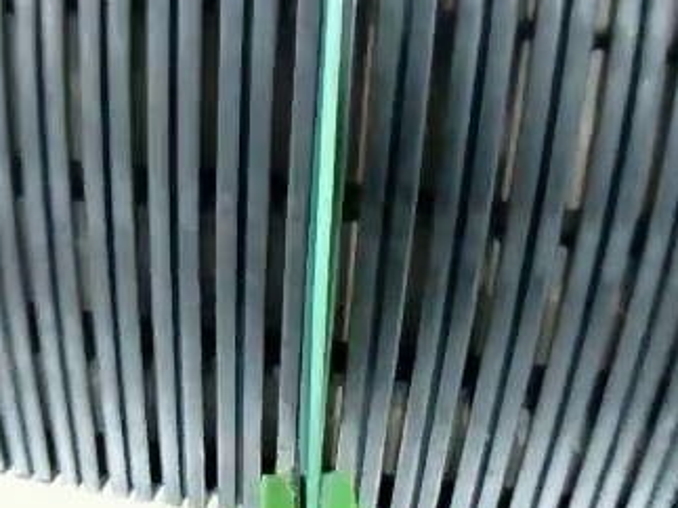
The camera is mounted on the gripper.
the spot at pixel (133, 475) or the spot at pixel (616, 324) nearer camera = spot at pixel (616, 324)
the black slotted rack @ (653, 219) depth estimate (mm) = 155
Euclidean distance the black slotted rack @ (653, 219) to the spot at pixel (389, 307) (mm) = 62
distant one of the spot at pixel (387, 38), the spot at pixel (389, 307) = spot at pixel (389, 307)
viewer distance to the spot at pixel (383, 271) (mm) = 168
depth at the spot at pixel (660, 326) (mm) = 164
